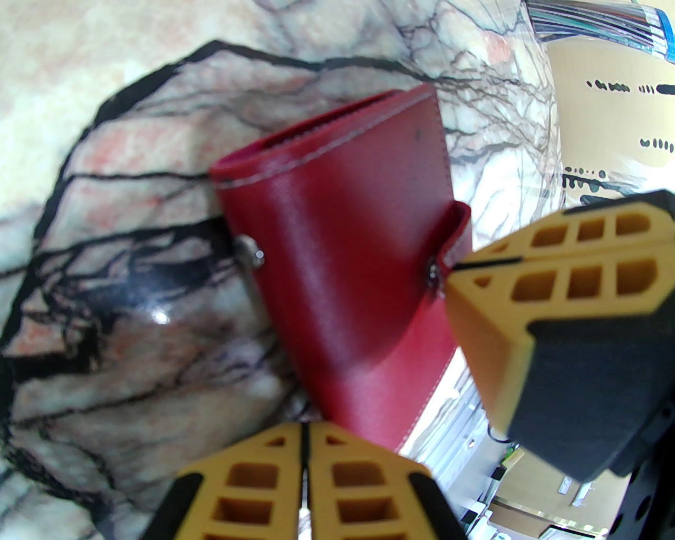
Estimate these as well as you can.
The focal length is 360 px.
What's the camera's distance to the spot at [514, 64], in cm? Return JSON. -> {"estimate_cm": 19.3}
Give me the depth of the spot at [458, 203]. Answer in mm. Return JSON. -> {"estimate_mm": 111}
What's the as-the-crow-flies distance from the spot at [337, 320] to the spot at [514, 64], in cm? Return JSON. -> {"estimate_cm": 24.9}
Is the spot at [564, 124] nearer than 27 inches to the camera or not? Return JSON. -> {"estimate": true}
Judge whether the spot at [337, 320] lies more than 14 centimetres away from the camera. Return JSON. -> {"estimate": false}
